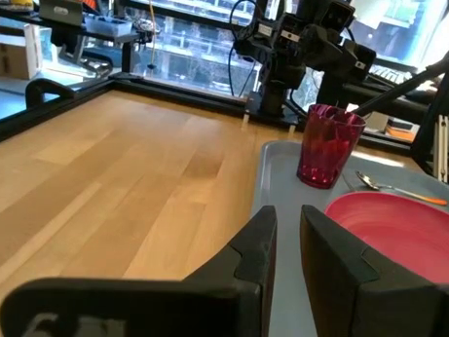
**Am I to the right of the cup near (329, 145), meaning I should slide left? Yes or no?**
No

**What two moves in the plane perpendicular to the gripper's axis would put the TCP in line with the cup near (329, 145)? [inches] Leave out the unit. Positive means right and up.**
3.7, -3.0

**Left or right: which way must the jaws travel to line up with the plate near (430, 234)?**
right

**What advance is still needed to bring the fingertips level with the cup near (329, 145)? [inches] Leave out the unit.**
13.6

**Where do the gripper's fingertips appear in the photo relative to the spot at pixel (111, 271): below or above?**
Above

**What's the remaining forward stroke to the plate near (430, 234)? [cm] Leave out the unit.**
27.4

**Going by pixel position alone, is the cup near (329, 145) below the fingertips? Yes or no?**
No

